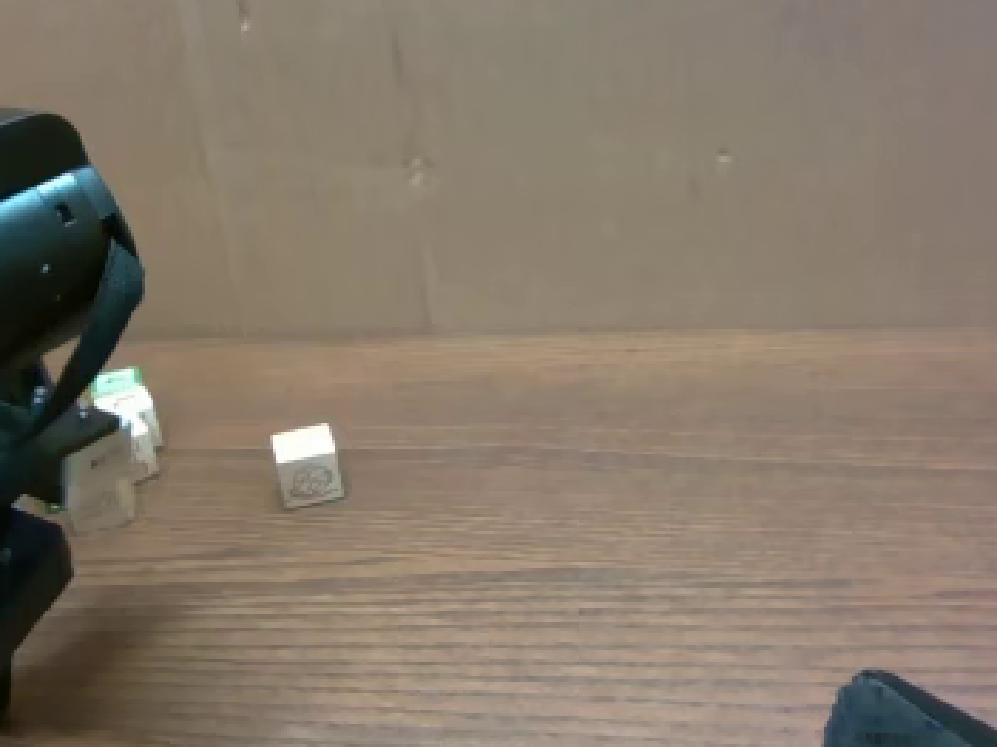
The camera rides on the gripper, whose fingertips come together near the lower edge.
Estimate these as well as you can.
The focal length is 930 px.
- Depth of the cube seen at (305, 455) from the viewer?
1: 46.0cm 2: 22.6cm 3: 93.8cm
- 1
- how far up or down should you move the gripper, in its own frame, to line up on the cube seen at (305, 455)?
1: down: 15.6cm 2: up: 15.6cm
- 1
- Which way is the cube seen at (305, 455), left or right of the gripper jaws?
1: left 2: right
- 1
